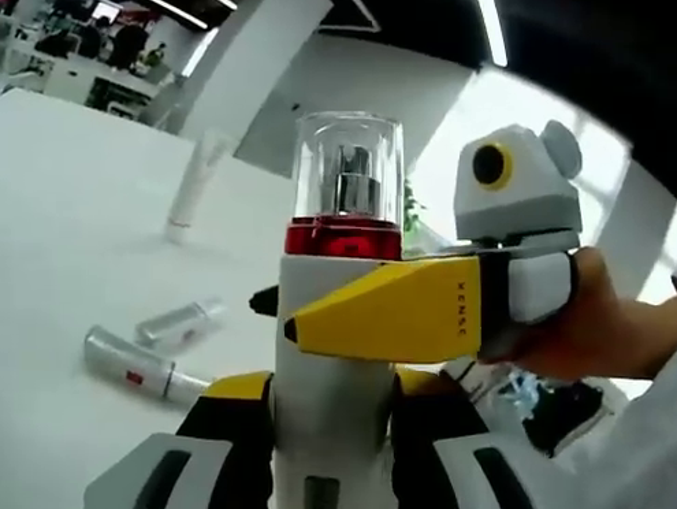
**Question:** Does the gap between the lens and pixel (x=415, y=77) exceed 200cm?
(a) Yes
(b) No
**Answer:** (a)

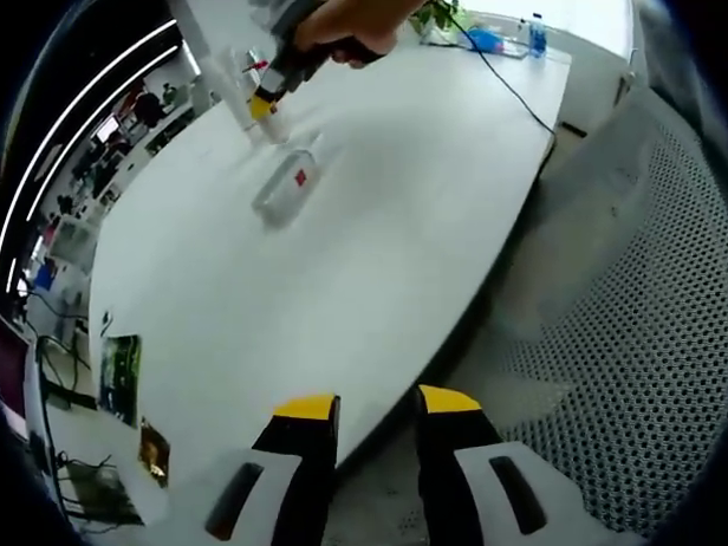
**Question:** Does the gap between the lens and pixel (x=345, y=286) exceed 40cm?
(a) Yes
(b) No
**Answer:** (b)

